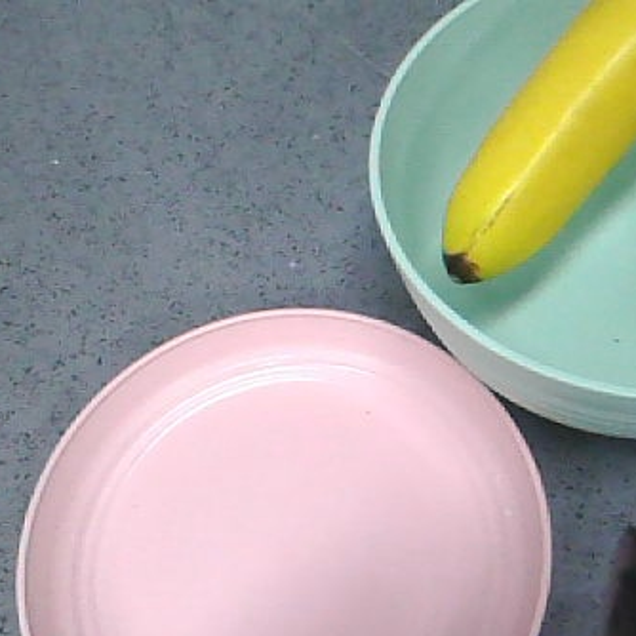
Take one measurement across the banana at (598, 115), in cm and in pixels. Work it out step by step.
Real size ~ 4.1 cm
Edges: (543, 60), (629, 147)
Apparent size = sqrt((629 - 543)**2 + (147 - 60)**2) = 122 px
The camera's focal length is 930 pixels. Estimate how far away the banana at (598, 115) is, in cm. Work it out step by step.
Depth = focal length * real size / apparent size = 930 * 4.1 / 122 = 31.3 cm
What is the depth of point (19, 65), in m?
0.522
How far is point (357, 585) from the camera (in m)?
0.351
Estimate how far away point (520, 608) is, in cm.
32.2
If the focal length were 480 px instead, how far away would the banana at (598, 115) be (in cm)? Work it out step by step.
Depth = focal length * real size / apparent size = 480 * 4.1 / 122 = 16.1 cm
